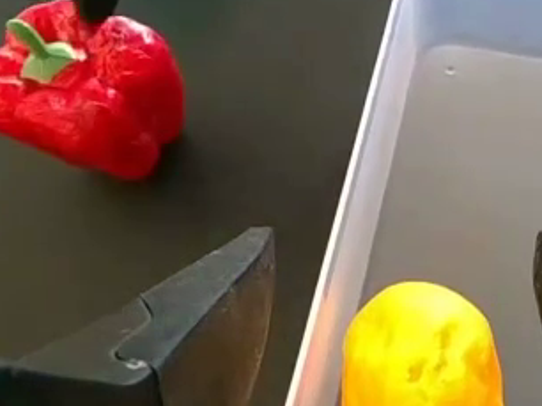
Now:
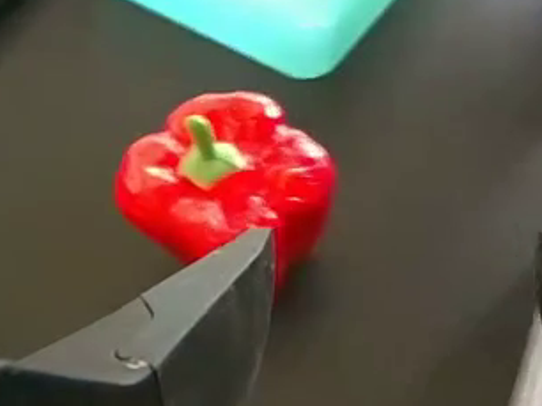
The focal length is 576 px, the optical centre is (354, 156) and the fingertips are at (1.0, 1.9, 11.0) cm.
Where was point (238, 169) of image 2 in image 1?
[71, 60]
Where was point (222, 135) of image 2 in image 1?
[55, 35]
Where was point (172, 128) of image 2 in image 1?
[11, 40]
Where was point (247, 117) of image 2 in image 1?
[75, 16]
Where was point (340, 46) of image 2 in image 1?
out of view
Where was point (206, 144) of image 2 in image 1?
[37, 45]
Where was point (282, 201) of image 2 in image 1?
[118, 77]
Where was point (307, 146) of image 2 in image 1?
[133, 27]
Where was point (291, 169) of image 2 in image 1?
[119, 48]
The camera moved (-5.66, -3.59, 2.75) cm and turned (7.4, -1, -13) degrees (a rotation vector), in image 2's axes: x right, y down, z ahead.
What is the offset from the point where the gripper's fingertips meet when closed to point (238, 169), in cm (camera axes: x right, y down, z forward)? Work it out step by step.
Same point in image 1: (71, 60)
Lens distortion: small
With the camera's turn undone = (71, 60) rotated by (-7.4, 1, 13) degrees = (108, 77)
Parallax in x = 108 − 238 = -130 px
Pixels from centre = 108 − 354 = -246 px
Depth = (focal length × move right − pixels from centre × move ahead) / parallax = (576 × (-5.66) − (-246) × 2.75) / (-130) = (-3260.16 − (-676.5)) / (-130) = -2583.66 / (-130) = 19.9 cm
Right of the camera = (x − centre x) × depth / focal length = (238 − 354) × 19.9 / 576 = -4.0 cm
Down from the camera = (y − centre y) × depth / focal length = (169 − 156) × 19.9 / 576 = 0.4 cm
Offset = (right, down, depth) − fingertips = (-4.0, 0.4, 19.9) − (1.0, 1.9, 11.0) = (-5.0, -1.5, 8.9) cm
Would the fingertips close on that exact spot? no
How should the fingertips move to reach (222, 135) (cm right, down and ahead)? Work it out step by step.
Same point in image 1: (55, 35)
Lens distortion: small
With the camera's turn undone = (55, 35) rotated by (-7.4, 1, 13) degrees = (100, 51)
Parallax in x = 100 − 222 = -122 px
Pixels from centre = 100 − 354 = -254 px
Depth = (focal length × move right − pixels from centre × move ahead) / parallax = (576 × (-5.66) − (-254) × 2.75) / (-122) = (-3260.16 − (-698.5)) / (-122) = -2561.66 / (-122) = 21.0 cm
Right of the camera = (x − centre x) × depth / focal length = (222 − 354) × 21.0 / 576 = -4.8 cm
Down from the camera = (y − centre y) × depth / focal length = (135 − 156) × 21.0 / 576 = -0.8 cm
Offset = (right, down, depth) − fingertips = (-4.8, -0.8, 21.0) − (1.0, 1.9, 11.0) = (-5.8, -2.7, 10.0) cm
Would the fingertips close on that exact spot? no
